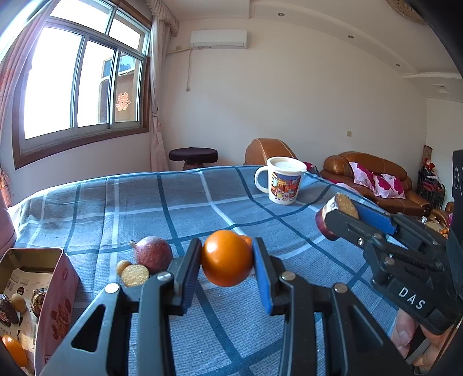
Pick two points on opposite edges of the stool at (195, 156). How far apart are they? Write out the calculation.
Real span: about 52.4 cm
Edge pixels: (173, 160), (217, 153)
Apparent span = sqrt((217 - 173)^2 + (160 - 153)^2) = 45 px
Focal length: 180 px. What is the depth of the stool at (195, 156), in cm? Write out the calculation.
Depth = focal length * real span / apparent span = 180 * 52.4 / 45 = 209.6 cm
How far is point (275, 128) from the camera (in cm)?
227.1
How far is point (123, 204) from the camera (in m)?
0.329
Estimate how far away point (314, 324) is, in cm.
4.6
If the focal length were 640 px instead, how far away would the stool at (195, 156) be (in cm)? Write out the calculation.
Depth = focal length * real span / apparent span = 640 * 52.4 / 45 = 745.2 cm
